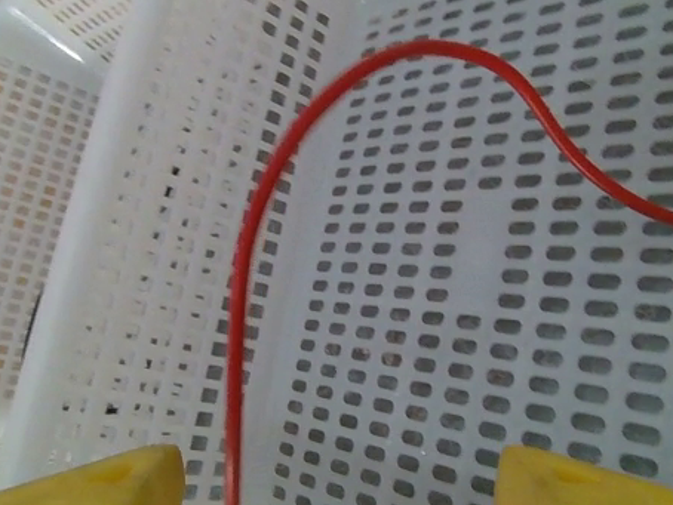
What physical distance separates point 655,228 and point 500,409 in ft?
0.265

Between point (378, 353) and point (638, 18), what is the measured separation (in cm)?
16.2

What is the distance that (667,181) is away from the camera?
190mm

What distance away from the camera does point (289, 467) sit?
10.06 inches

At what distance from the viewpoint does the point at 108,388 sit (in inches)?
9.13

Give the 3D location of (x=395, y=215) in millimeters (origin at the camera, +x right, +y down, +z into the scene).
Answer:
(26, -16, 258)

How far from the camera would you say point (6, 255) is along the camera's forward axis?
1.418 ft

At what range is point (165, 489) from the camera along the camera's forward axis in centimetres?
8.4

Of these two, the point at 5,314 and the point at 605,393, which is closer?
the point at 605,393

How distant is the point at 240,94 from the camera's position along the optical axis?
0.893 feet

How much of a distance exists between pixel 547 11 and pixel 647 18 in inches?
1.59

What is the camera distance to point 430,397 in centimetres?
22.2

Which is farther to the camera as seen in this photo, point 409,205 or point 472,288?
point 409,205

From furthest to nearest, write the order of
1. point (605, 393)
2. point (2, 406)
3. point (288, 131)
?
point (2, 406) > point (288, 131) > point (605, 393)

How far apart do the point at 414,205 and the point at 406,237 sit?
0.015 metres

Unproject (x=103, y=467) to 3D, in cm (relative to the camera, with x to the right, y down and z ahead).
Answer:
(-3.3, 3.0, 8.1)

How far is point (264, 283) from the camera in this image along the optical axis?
277mm

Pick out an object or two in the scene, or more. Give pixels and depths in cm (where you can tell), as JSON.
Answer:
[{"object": "white basket", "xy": [571, 350], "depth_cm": 19.5}, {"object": "red wire", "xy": [439, 49]}]
